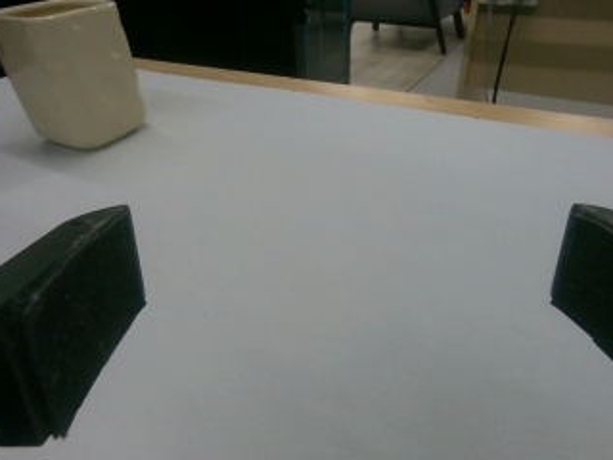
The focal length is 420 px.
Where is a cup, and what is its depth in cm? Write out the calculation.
Pixel: (60, 43)
Edges: (13, 89), (128, 53)
Size in pixels = √((128 - 13)² + (89 - 53)²) = 121 px
Physical size ≈ 9.9 cm
Depth = focal length · physical size / size in pixels = 420 · 9.9 / 121 = 34.4 cm
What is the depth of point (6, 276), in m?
0.063
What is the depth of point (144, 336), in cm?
20.3
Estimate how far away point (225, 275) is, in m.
0.236
